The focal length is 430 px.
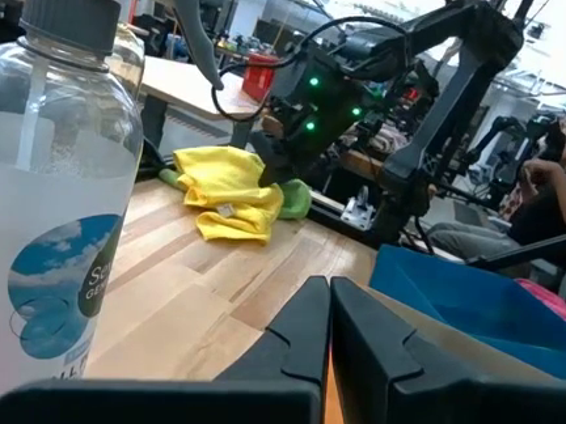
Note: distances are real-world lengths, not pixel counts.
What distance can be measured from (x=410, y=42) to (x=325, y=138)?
16.5 cm

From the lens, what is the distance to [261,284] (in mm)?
493

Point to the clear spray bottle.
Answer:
(16, 221)

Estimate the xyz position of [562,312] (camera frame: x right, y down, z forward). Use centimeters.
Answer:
(41.5, 14.9, 60.9)

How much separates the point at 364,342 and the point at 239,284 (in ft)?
1.36

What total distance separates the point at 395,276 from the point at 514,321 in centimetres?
24.4

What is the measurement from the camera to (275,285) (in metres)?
0.51

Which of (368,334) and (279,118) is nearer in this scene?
(368,334)

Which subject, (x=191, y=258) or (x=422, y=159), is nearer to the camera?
(x=191, y=258)

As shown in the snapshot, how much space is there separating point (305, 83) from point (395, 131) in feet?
5.22

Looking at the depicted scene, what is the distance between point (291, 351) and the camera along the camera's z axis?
65mm

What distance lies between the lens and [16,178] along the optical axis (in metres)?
0.15

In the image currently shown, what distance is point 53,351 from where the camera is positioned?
18.5cm

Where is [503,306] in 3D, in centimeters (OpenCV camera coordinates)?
(33.0, 14.2, 61.9)

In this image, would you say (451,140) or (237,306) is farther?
(451,140)

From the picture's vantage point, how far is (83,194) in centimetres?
16.2

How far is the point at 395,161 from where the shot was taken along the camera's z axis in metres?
0.71

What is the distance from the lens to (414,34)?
22.13 inches
